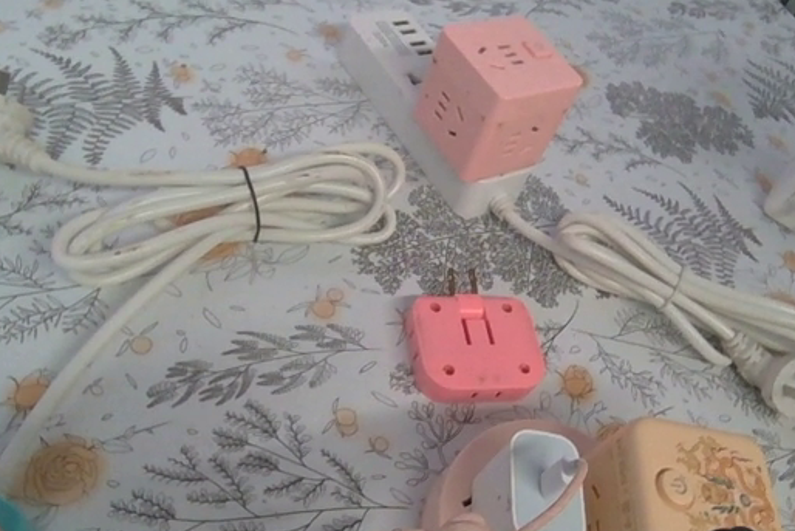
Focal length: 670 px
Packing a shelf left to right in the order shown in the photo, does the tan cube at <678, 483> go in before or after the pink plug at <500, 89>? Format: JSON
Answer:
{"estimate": "after"}
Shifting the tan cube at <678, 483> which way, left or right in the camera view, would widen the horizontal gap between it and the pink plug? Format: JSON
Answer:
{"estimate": "right"}
